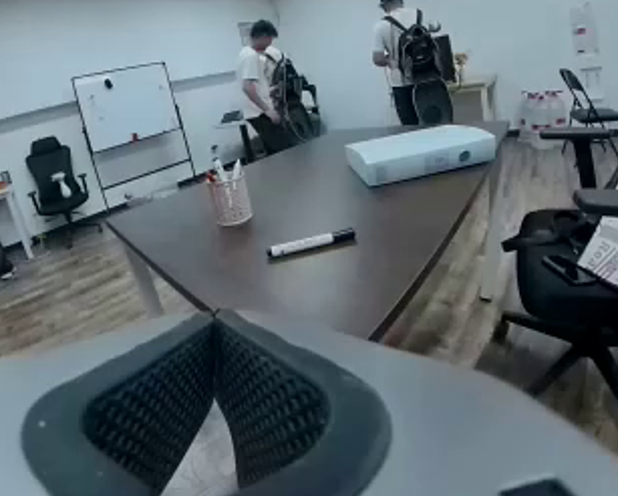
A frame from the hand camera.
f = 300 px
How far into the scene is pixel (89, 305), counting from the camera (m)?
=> ~1.67 m.
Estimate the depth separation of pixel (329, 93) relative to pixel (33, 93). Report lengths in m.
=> ~2.33 m.
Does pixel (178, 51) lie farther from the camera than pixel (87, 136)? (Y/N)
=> Y.
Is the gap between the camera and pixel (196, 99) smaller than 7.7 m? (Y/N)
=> Y.
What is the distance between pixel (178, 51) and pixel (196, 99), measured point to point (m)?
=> ~0.71 m.
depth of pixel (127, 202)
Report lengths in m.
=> ~3.07 m.
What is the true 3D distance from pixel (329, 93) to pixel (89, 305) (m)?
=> ~4.23 m.
